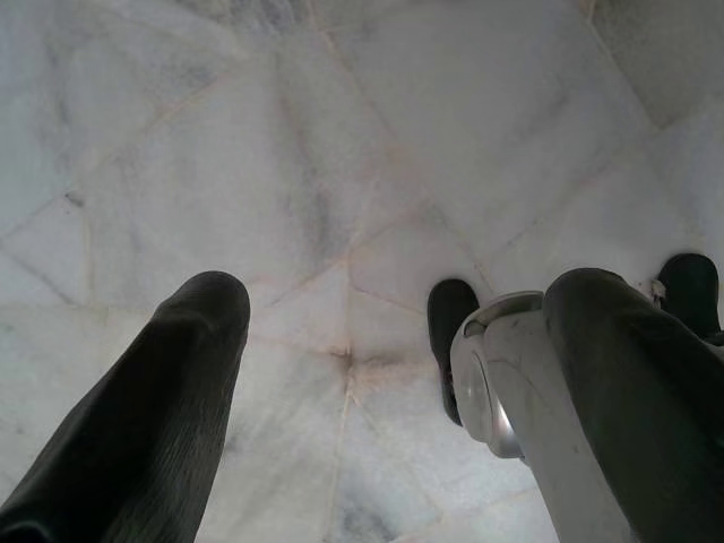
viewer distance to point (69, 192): 65 centimeters
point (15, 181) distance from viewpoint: 65 centimeters
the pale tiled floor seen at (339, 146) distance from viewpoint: 61 centimeters
